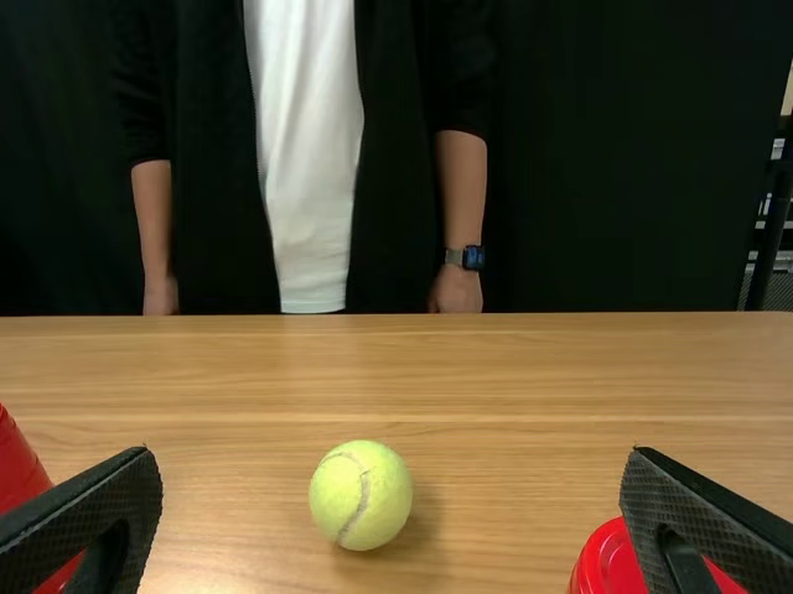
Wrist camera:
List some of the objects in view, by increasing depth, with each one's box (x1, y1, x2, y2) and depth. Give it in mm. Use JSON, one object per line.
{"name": "red plastic cup", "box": [567, 516, 747, 594], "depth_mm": 163}
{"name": "yellow tennis ball", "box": [309, 441, 413, 551], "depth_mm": 279}
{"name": "blue wristwatch", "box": [445, 245, 484, 272], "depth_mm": 688}

